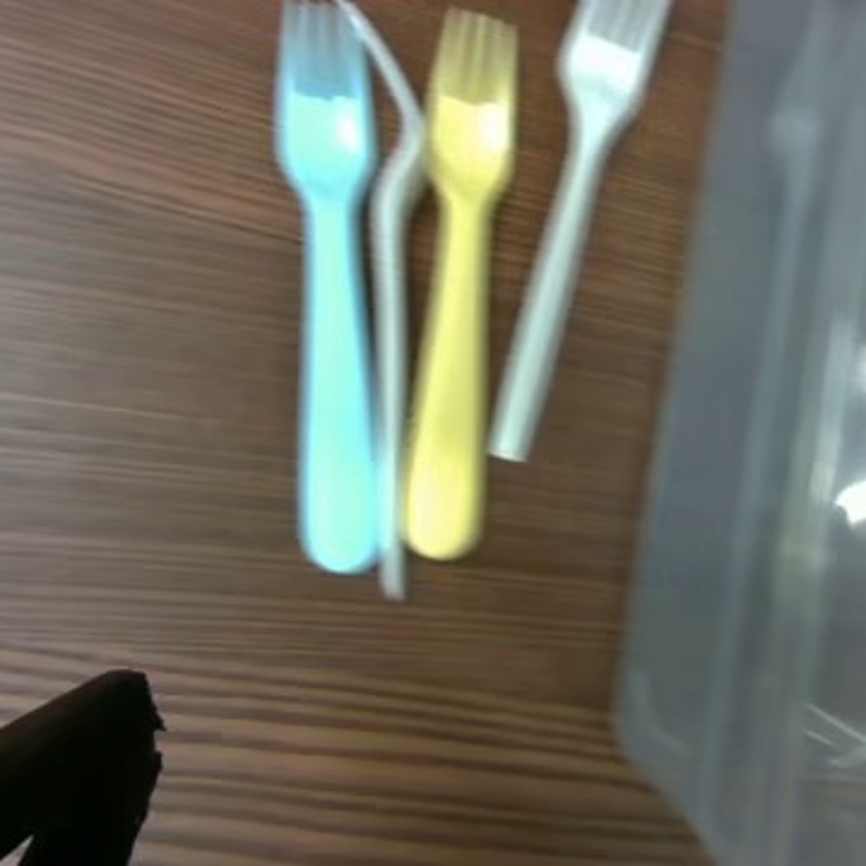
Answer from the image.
Operator: Along the line the hand is pointing, how far ahead of the fingertips does the blue fork at (323, 133) lie? In m, please.
Robot: 0.165 m.
Operator: Exercise: find the lateral displacement from the fingertips to the yellow fork at (472, 92). In m, please.
Robot: Left by 0.017 m.
Operator: Report the depth value at the yellow fork at (472, 92). In m, please.
Robot: 0.238 m.
Operator: As the gripper's camera sees it, which way, up or down, to aim at the yellow fork at (472, 92)?
Robot: Up.
Operator: Sideways, where's the thin white fork at (602, 70) compared to the fingertips? In m, please.
Robot: Right by 0.024 m.
Operator: Shift the hand to face the blue fork at (323, 133): how much over and up or down? In m, please.
Robot: Left by 0.058 m, up by 0.052 m.
